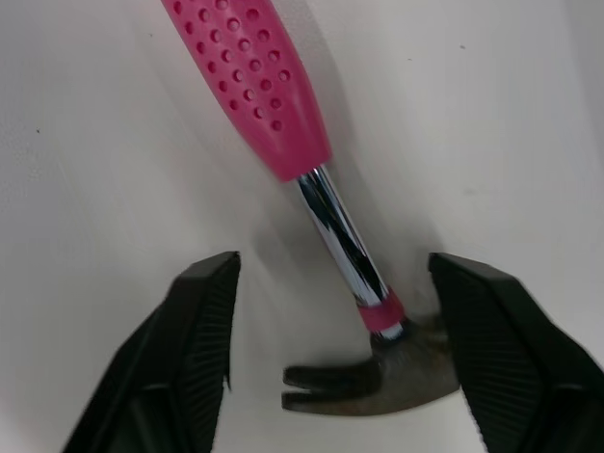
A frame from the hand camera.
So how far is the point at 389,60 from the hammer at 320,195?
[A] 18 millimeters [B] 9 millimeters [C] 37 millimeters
[C] 37 millimeters
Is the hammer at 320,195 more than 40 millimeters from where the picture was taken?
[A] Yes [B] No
[A] Yes
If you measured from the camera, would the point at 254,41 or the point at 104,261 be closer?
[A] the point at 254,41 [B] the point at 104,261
[A] the point at 254,41
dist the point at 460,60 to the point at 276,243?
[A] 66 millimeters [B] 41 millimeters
[A] 66 millimeters
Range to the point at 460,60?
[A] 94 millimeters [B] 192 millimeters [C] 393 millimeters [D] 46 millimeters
[A] 94 millimeters
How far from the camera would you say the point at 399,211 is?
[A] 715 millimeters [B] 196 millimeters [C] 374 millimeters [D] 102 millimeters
[D] 102 millimeters
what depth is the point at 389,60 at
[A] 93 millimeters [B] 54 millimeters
[A] 93 millimeters
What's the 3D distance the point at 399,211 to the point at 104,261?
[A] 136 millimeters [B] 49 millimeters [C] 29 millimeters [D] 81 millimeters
[D] 81 millimeters
